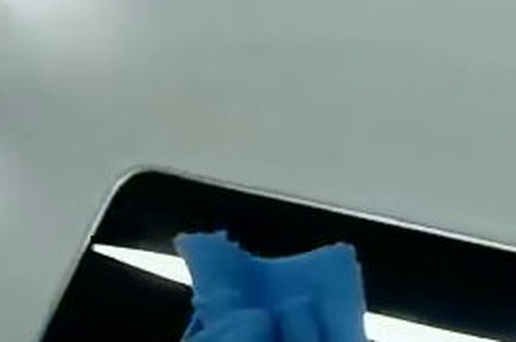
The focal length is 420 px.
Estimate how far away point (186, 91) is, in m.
0.223
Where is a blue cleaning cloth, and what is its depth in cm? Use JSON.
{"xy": [276, 321], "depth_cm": 11.1}
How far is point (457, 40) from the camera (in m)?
0.174
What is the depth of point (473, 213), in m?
0.135
